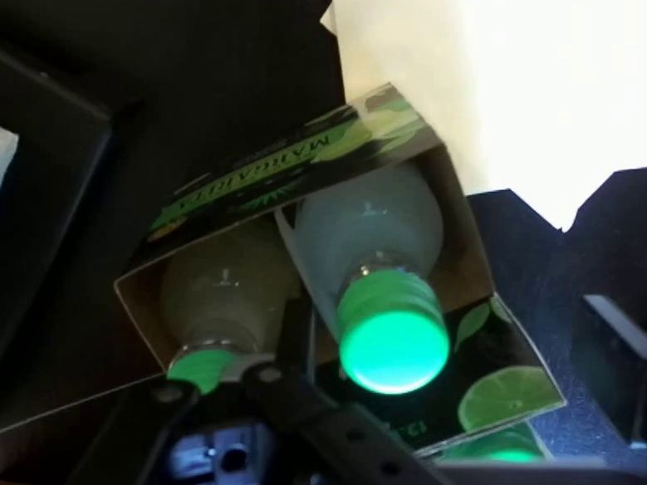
The z-distance from the camera to the point at 112,375 is 0.336 metres.
The z-distance from the camera to the bottle at 389,310 is 0.143 metres.
The z-distance from the camera to the point at 561,149 is 0.306 metres.
The z-distance from the camera to the point at 389,352 is 0.145 metres.
The z-distance from the camera to the point at 158,257 is 0.189 metres.
